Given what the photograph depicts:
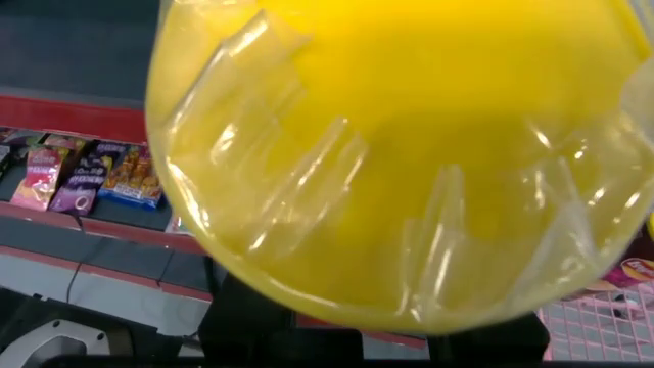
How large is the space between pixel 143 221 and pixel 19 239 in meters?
0.872

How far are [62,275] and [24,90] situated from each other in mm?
1097

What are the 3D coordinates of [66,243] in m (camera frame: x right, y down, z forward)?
(-0.939, 0.216, 1.214)

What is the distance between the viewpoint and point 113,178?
0.802 metres

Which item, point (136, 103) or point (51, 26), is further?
point (51, 26)

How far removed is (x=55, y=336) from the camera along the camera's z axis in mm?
377

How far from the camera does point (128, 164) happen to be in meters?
0.816

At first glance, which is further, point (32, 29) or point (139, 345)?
point (32, 29)

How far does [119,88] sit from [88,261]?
1.077 metres

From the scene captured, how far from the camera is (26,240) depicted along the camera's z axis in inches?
48.79

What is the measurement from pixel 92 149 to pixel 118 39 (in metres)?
0.575

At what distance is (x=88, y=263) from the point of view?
1.174 m

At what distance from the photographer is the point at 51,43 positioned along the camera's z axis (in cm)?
43.9

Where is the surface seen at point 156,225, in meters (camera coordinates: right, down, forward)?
(-0.381, 0.093, 0.758)

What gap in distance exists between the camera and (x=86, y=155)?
0.871 meters

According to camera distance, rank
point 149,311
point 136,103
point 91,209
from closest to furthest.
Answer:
point 136,103 → point 91,209 → point 149,311

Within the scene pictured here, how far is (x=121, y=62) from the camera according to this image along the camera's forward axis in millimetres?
397
